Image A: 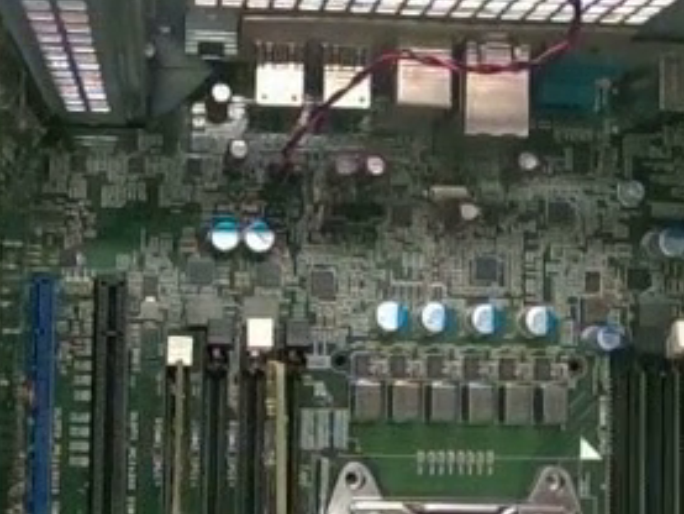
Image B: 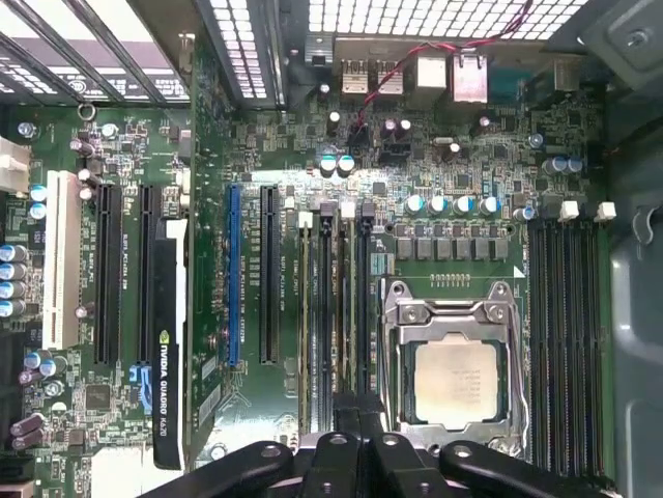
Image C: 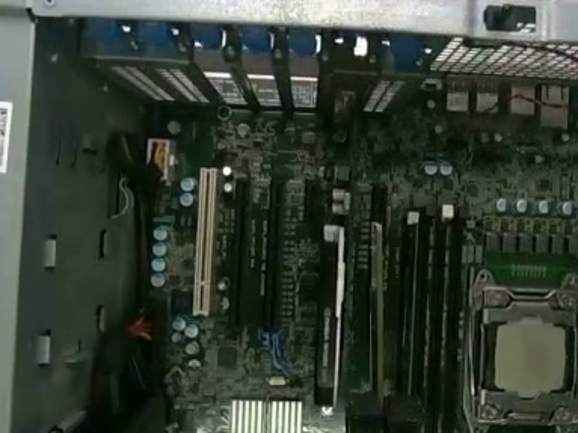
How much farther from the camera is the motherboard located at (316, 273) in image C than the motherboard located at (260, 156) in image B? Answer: 14.5 centimeters
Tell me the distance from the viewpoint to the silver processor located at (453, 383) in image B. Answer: 20.9 centimeters
